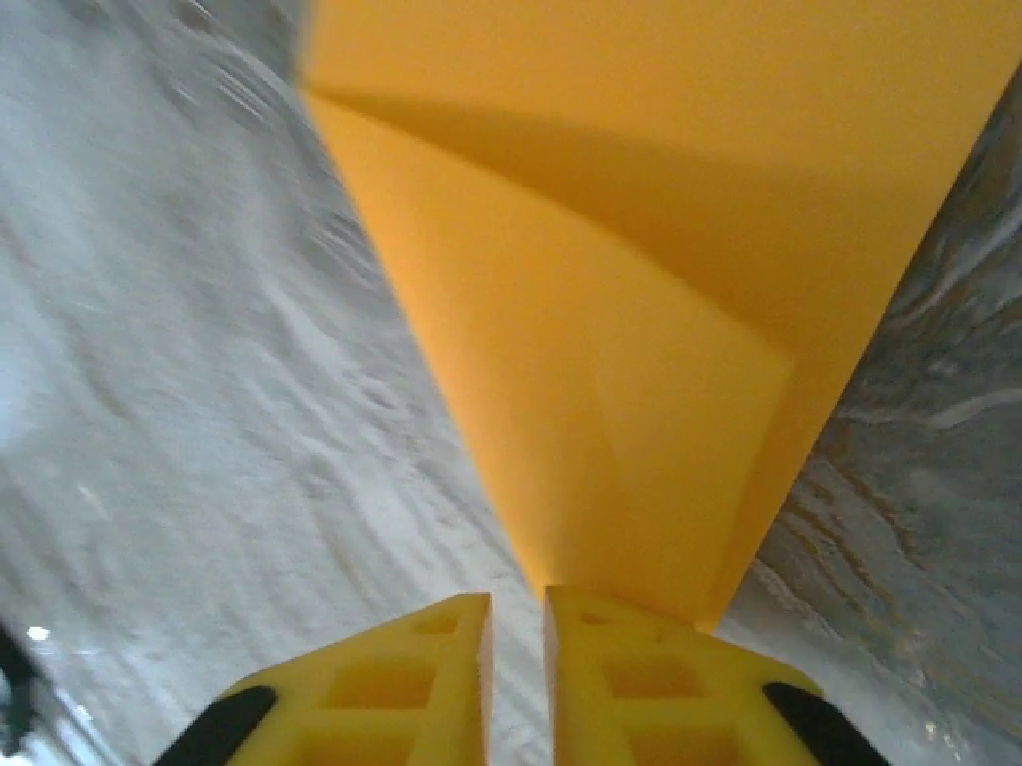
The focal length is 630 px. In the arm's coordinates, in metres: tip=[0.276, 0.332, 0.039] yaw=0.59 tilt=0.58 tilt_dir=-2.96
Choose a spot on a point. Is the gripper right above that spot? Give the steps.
Point: at (639, 288)
Going straight down, the gripper lands at: (552, 586)
Error right in the image ≈ 0.013 m
Error up in the image ≈ 0.048 m
Image right, in the arm's axes = (cos(yaw), sin(yaw)) = (cos(0.59), sin(0.59)) = (0.831, 0.556)
Image up, in the arm's axes = (-sin(yaw), cos(yaw)) = (-0.556, 0.831)
Move = error right * image right + error up * image up = 0.013 * (0.831, 0.556) + 0.048 * (-0.556, 0.831) = (-0.016, 0.047) m
New position = tip + move = (0.276, 0.332) + (-0.016, 0.047) = (0.260, 0.379) m
Distance to move = sqrt((-0.016)^2 + 0.047^2) = 0.050 m
Lined up (within 0.02 m)? 0.050 >= 0.02, so no
